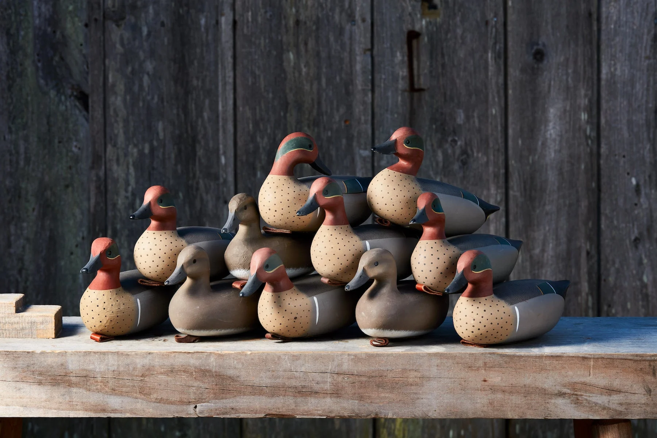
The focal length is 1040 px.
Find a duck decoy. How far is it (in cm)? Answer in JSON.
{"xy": [409, 186], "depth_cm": 195.4}
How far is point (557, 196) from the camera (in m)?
2.547
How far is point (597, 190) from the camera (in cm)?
253.8
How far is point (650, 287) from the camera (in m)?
2.560
